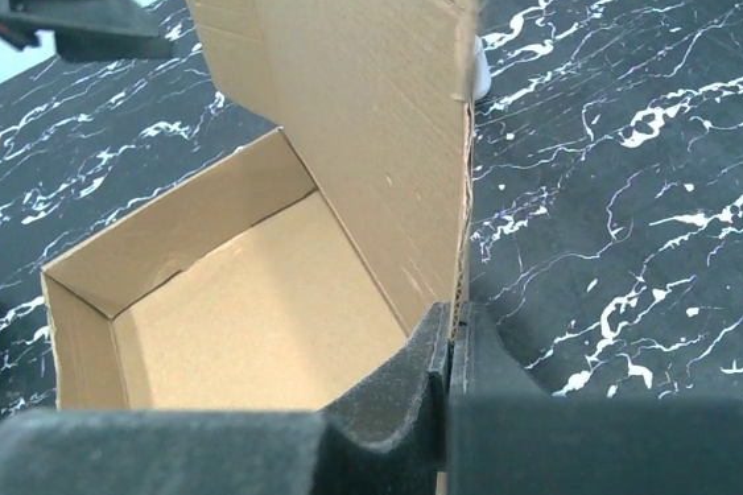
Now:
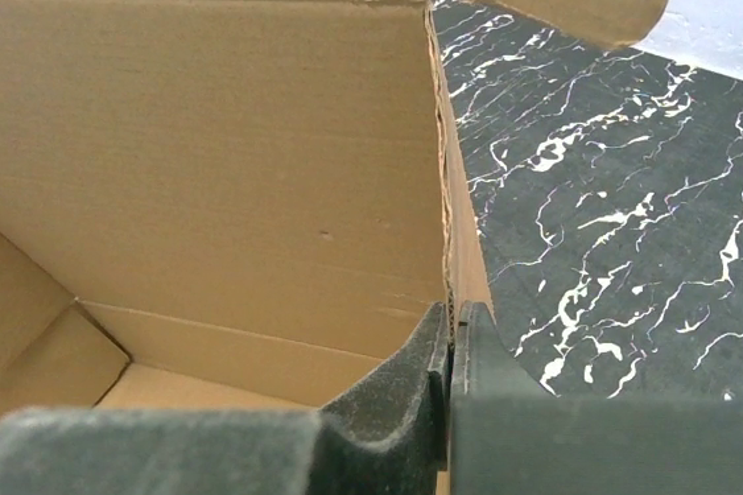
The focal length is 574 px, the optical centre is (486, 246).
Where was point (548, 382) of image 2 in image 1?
[567, 393]
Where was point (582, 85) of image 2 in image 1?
[708, 39]
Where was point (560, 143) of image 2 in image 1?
[660, 114]
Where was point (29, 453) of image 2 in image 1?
on the gripper
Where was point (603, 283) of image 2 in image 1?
[658, 295]
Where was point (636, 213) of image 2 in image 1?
[721, 217]
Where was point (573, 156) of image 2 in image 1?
[670, 133]
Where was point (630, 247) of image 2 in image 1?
[700, 258]
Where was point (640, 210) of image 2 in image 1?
[726, 214]
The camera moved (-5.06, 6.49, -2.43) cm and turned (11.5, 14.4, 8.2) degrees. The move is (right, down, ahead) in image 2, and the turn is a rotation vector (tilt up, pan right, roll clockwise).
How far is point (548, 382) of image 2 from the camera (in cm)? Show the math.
Match in image 1: (567, 393)
Lens distortion: small
Without the rotation = (567, 393) rotated by (-11.5, -14.4, -8.2) degrees = (453, 519)
Disparity in y = 519 - 382 = 137 px
Pixels from centre = 519 - 246 = 273 px
Depth = (focal length × move down - pixels from centre × move ahead) / disparity = (574 × 6.49 - 273 × (-2.43)) / 137 = (3725.26 - (-663.39)) / 137 = 4388.65 / 137 = 32.0 cm
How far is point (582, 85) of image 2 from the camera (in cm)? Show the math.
Match in image 1: (708, 39)
Lens distortion: small
Without the rotation = (708, 39) rotated by (-11.5, -14.4, -8.2) degrees = (527, 153)
Disparity in y = 153 - 85 = 68 px
Pixels from centre = 153 - 246 = -93 px
Depth = (focal length × move down - pixels from centre × move ahead) / disparity = (574 × 6.49 - (-93) × (-2.43)) / 68 = (3725.26 - 225.99) / 68 = 3499.27 / 68 = 51.5 cm
